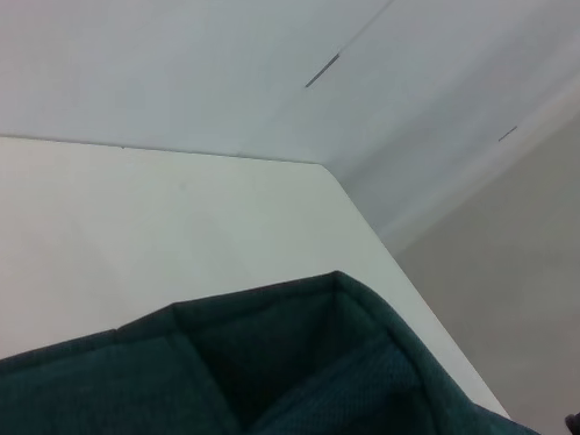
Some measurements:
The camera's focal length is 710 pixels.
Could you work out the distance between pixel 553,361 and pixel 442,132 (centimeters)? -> Approx. 70.8 cm
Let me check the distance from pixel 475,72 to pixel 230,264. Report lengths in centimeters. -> Approx. 49.9 cm
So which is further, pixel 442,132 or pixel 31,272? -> Pixel 442,132
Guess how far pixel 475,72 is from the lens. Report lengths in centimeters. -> Approx. 92.8 cm
